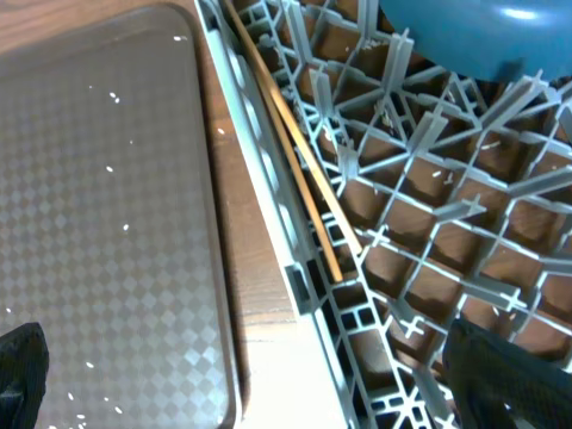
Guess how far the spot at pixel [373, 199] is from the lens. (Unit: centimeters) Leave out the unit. 31.6
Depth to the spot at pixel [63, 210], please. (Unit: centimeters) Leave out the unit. 36.4
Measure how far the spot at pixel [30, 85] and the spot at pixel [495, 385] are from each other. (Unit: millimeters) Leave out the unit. 469
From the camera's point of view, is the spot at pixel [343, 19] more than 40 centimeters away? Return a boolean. false
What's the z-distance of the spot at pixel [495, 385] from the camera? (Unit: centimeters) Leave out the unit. 7.8
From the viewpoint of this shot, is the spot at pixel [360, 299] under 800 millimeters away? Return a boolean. true
